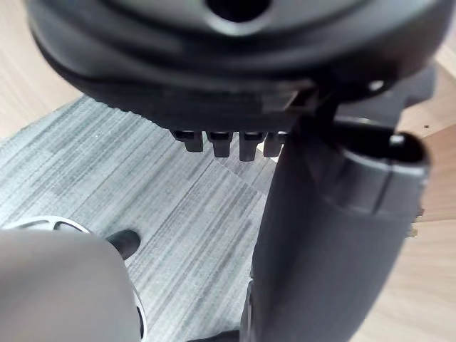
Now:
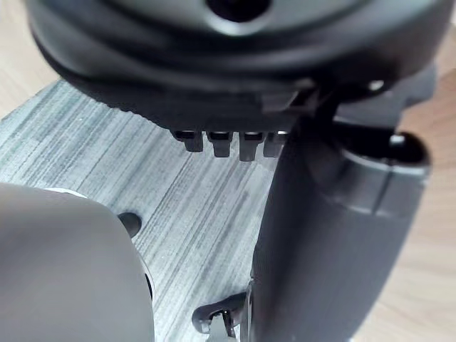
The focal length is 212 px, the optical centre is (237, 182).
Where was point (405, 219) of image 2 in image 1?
on the gripper
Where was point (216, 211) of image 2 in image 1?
[217, 239]
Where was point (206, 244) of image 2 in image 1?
[203, 273]
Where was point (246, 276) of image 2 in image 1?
[241, 312]
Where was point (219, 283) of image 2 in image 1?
[212, 316]
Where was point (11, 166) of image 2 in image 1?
[22, 174]
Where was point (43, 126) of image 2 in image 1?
[59, 139]
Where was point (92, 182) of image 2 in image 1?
[98, 198]
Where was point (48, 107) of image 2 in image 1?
[67, 122]
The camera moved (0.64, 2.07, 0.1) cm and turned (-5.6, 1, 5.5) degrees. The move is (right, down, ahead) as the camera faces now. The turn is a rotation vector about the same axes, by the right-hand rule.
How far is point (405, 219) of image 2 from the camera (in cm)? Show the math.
In image 1: it moves with the camera, so can't triangulate
Estimated depth ≈ 4.0 cm
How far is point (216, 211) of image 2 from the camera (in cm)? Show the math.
In image 1: (217, 239)
Lens distortion: small
With the camera's turn undone = (217, 239) rotated by (5.6, -1, -5.5) degrees = (218, 219)
Parallax in y = 219 − 211 = 8 px, too small to triangulate
Estimated depth ≈ 59.1 cm
